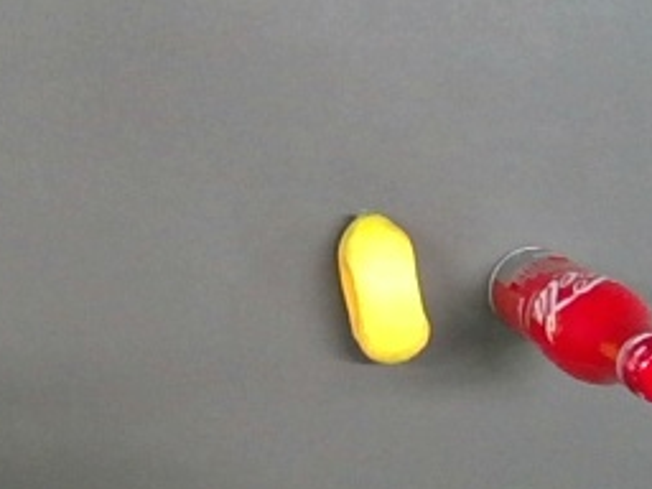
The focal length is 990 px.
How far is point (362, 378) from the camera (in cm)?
59.1
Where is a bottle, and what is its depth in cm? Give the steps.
Position in the image: (576, 314)
Opposite edges: (572, 375), (616, 284)
Apparent span = sqrt((616 - 572)^2 + (375 - 284)^2) = 101 px
Physical span ≈ 4.9 cm
Depth = focal length * physical span / apparent span = 990 * 4.9 / 101 = 48.0 cm
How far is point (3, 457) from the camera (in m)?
0.592
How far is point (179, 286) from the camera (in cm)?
58.0
